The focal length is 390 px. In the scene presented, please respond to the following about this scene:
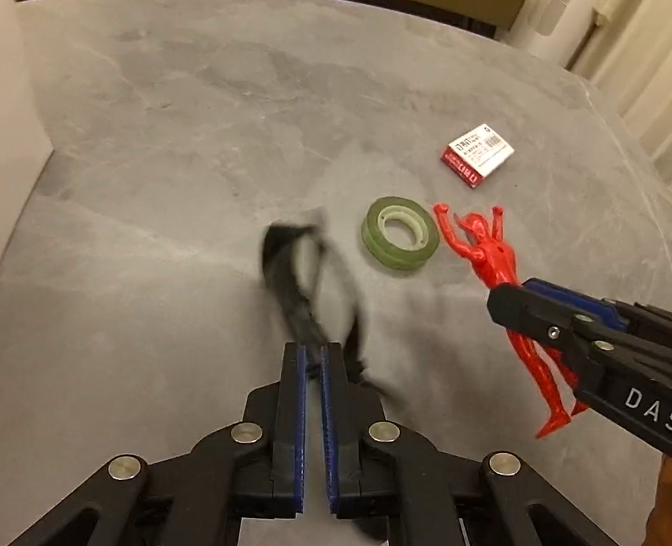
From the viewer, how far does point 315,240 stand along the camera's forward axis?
22.7 cm

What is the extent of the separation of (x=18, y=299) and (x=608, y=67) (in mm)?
2123

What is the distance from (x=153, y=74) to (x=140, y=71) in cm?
1.2

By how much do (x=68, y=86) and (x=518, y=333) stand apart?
1.178 ft

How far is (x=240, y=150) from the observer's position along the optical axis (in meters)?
0.248

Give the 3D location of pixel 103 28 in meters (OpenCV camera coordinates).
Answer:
(-0.237, -0.253, 0.295)

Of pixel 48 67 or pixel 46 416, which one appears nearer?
pixel 46 416

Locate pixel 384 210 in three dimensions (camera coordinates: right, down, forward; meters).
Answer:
(0.030, -0.038, 0.240)

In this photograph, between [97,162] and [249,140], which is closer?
[97,162]

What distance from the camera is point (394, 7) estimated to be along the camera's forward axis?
1.323 meters

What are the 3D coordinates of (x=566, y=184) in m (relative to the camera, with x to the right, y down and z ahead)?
(0.232, -0.085, 0.337)

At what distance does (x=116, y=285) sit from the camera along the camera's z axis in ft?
0.597

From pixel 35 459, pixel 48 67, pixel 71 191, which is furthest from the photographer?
pixel 48 67

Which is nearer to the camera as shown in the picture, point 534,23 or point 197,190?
point 197,190

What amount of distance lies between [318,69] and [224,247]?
210 mm

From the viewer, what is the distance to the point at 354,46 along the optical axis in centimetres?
36.3

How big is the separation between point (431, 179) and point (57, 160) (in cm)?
26.8

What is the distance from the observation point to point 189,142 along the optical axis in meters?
0.241

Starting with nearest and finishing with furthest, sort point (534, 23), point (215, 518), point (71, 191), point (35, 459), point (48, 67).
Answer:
point (215, 518) → point (35, 459) → point (71, 191) → point (48, 67) → point (534, 23)

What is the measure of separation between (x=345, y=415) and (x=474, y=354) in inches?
5.93

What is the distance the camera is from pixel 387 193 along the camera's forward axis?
0.857ft

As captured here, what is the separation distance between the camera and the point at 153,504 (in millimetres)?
60

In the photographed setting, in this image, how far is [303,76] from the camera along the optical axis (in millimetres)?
310
